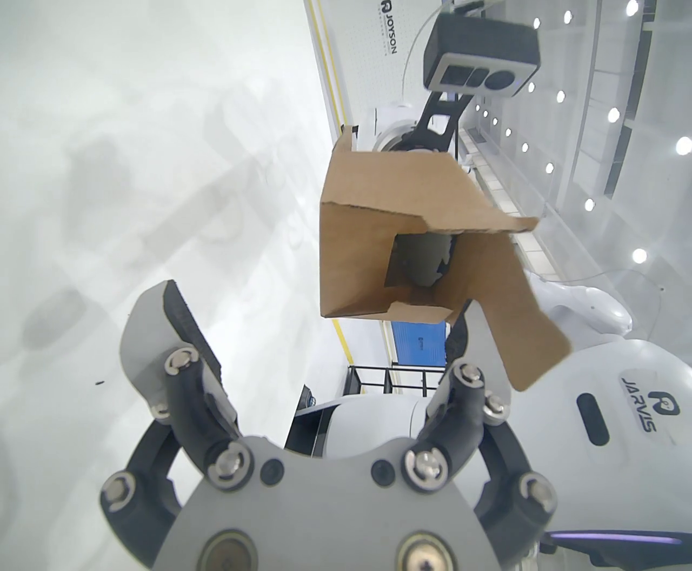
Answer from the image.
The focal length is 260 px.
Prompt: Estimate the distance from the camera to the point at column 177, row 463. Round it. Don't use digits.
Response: eight inches

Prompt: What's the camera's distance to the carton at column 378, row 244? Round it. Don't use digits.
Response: five inches

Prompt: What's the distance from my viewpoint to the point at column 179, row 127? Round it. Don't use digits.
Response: eight inches

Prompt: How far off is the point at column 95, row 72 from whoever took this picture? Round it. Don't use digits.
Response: six inches

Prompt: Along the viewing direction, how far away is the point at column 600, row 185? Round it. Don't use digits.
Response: one hundred forty-two inches

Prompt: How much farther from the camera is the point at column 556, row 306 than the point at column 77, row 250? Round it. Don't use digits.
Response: fourteen inches

